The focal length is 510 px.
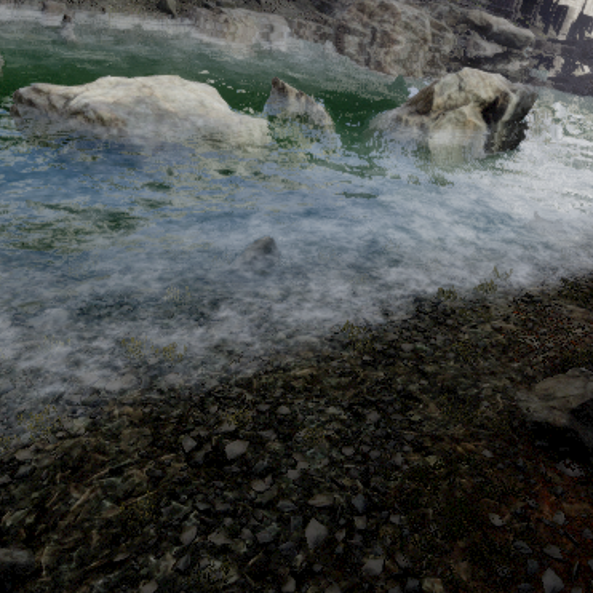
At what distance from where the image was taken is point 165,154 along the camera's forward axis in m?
14.3

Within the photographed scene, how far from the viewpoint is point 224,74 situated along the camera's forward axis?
24014 millimetres

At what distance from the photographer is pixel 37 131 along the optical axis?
47.5 ft

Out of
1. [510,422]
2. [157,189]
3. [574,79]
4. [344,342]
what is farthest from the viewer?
[574,79]

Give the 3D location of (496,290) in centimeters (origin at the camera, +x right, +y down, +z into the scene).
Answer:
(397, -13, 966)

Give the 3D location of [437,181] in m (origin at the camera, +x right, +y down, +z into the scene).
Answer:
(5.15, -4.20, 17.90)

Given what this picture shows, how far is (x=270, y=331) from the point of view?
810 cm

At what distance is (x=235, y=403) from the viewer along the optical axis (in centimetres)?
650

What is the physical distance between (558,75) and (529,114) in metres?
27.7

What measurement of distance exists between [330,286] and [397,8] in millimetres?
31544

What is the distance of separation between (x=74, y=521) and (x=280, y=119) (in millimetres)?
16724

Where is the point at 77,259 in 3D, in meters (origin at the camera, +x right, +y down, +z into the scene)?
(-4.03, -0.72, 10.35)

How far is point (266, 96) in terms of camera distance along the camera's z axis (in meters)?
22.6

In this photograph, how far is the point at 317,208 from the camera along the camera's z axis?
46.0ft

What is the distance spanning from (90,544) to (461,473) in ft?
11.5

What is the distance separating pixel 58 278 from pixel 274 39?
25.3m

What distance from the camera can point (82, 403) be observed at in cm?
658

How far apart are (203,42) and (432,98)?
1399 cm

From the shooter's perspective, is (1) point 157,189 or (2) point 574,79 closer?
(1) point 157,189

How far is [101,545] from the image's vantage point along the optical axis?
15.7ft

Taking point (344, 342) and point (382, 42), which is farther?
point (382, 42)

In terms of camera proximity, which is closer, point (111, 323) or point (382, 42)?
point (111, 323)

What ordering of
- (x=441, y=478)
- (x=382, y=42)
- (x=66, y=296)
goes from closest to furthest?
1. (x=441, y=478)
2. (x=66, y=296)
3. (x=382, y=42)
